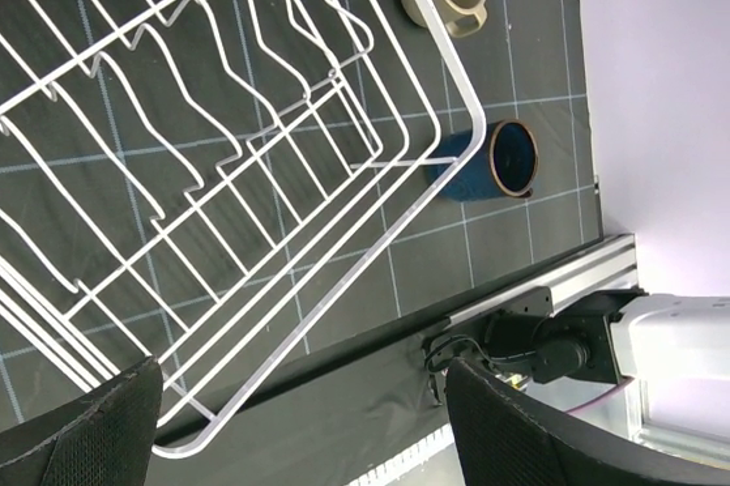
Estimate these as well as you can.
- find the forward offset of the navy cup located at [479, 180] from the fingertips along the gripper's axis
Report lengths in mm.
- Around 285 mm to go.
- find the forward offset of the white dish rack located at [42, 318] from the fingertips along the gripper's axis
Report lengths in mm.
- Around 124 mm to go.
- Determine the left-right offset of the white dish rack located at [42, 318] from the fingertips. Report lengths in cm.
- Probably 16.8 cm to the left.
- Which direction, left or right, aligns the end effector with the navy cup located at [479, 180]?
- Confirmed: right.
